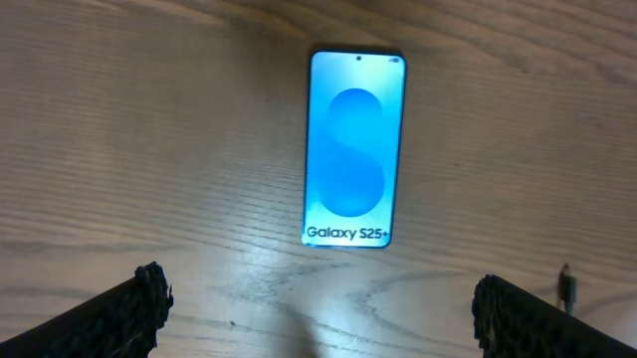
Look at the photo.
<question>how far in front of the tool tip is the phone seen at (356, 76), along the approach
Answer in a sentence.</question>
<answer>The gripper's remaining advance to be level with the phone is 18.5 cm.</answer>
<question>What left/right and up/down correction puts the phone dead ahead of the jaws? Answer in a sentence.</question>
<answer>Lining up the fingers on the phone means moving them 2.7 cm right and 3.5 cm up.</answer>
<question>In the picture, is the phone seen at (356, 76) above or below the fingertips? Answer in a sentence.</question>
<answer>In the picture, the phone seen at (356, 76) is above the fingertips.</answer>
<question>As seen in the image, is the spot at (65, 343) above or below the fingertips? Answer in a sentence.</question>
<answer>In the image, the spot at (65, 343) is below the fingertips.</answer>
